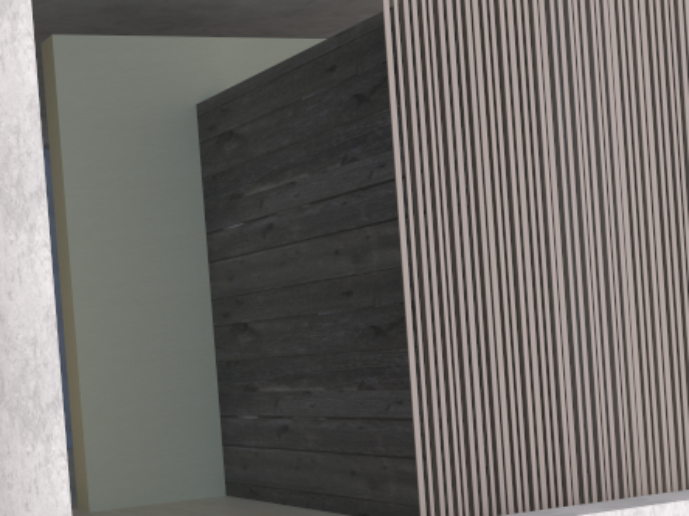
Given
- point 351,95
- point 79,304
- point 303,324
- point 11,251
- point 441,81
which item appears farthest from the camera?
point 79,304

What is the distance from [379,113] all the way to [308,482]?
6.04 feet

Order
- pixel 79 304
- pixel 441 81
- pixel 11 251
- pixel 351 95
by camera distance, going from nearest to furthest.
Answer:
1. pixel 11 251
2. pixel 441 81
3. pixel 351 95
4. pixel 79 304

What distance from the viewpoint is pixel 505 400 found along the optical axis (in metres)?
4.08

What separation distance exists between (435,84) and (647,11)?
0.83m

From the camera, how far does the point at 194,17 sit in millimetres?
8230

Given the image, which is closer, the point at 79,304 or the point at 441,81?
the point at 441,81

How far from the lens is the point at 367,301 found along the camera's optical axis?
6062 mm

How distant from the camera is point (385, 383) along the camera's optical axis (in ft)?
19.5

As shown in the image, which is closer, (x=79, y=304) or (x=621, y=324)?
(x=621, y=324)

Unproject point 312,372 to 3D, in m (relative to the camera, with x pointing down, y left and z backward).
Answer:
(0.54, 0.15, -6.52)

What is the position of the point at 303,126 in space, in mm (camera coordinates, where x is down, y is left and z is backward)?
(-609, 196, -6508)

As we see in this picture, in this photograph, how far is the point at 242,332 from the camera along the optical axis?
7.17m

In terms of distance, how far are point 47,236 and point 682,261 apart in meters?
2.12

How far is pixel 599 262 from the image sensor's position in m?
4.29

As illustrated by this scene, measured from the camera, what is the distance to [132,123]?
7375 millimetres

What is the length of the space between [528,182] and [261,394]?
3.11 meters

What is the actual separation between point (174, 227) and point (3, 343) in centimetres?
431

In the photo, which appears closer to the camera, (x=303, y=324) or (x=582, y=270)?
(x=582, y=270)

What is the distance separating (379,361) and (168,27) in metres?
3.26

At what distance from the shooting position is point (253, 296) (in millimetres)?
7041

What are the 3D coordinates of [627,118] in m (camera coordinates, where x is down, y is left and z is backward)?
(-0.42, -0.85, -4.38)

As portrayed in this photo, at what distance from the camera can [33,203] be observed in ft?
10.5
